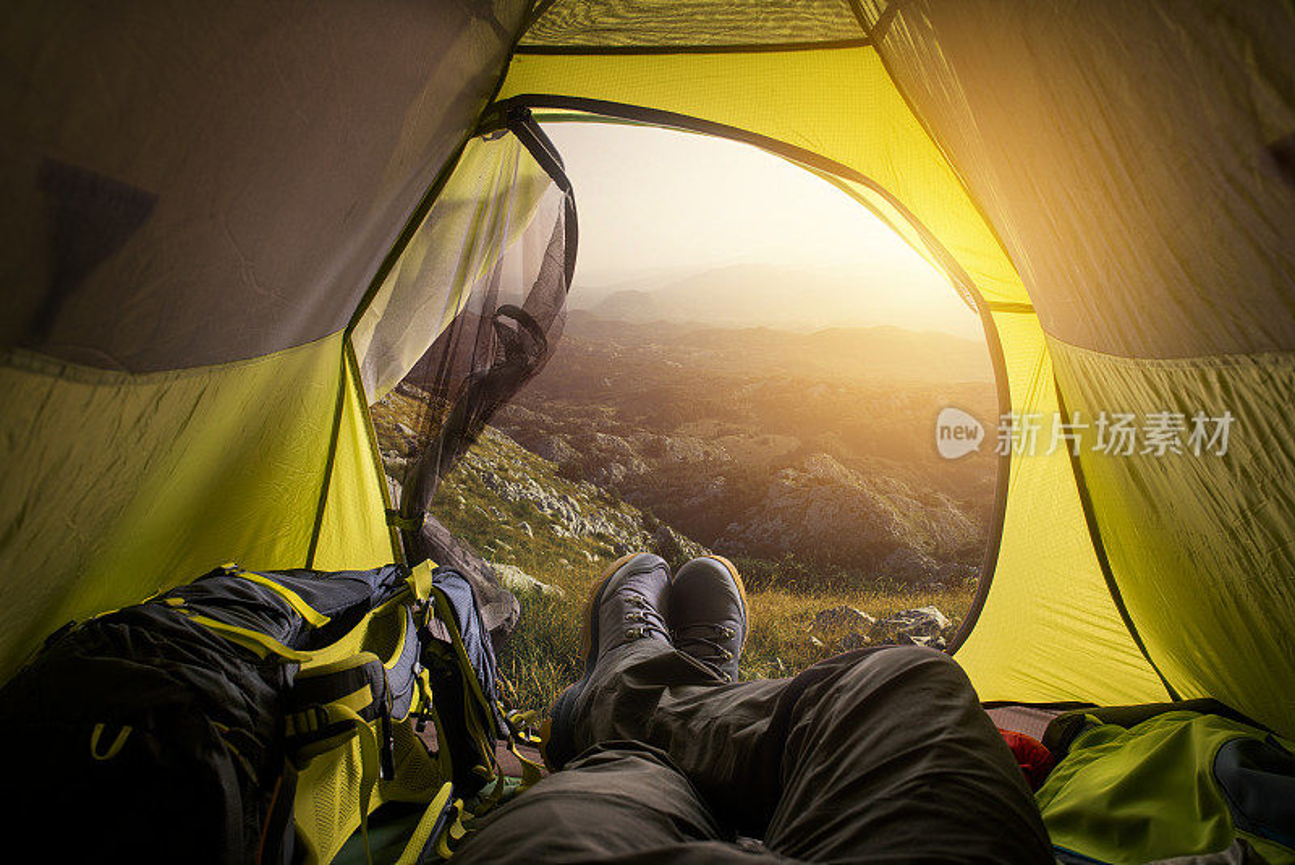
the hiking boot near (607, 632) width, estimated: 0.11 m.
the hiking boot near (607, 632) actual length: 0.30 m.
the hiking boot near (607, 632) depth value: 0.98 m.
